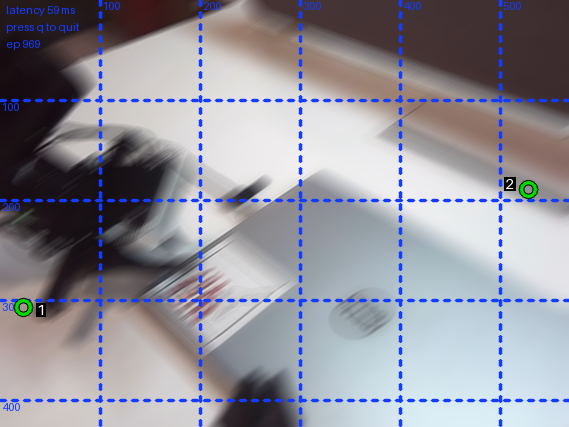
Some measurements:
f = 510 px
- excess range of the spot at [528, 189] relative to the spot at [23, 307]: 3.1 in
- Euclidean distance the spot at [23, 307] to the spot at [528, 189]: 20.7 in
